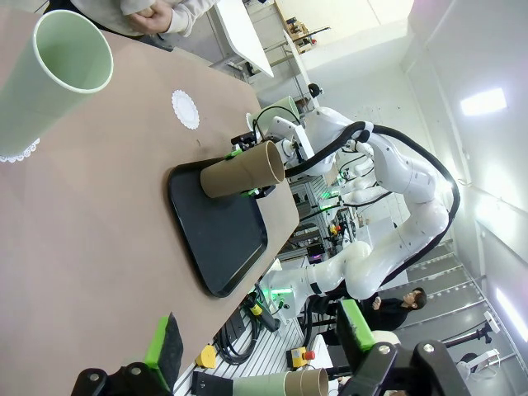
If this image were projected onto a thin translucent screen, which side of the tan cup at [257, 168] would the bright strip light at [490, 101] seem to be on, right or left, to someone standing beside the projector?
Right.
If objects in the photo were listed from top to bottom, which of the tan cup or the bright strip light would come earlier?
The bright strip light.
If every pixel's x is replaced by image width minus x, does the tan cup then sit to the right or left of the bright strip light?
Right.
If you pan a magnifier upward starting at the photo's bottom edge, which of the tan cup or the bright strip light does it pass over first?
The tan cup.
